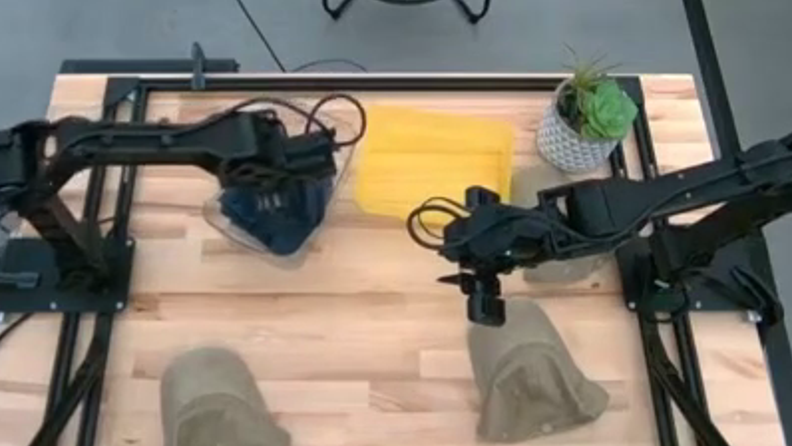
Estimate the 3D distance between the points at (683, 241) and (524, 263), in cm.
27.8
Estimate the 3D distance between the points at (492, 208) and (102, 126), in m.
0.436
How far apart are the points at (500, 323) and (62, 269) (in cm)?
61.0
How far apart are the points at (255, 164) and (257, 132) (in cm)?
4.0
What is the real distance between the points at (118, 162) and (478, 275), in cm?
45.5
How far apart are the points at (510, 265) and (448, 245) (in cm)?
8.2
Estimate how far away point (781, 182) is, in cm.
64.6
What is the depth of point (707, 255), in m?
0.882
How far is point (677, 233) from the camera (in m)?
0.899
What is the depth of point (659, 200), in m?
0.682
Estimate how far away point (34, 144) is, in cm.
70.6
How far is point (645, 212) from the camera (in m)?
0.680
